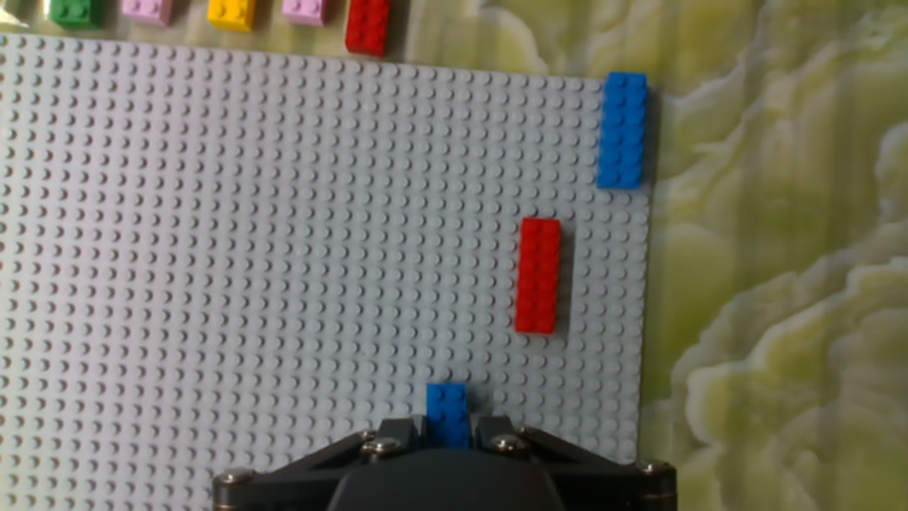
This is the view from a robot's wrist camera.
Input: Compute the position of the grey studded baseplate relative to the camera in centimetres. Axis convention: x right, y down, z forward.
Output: -8.1, -1.9, 27.1
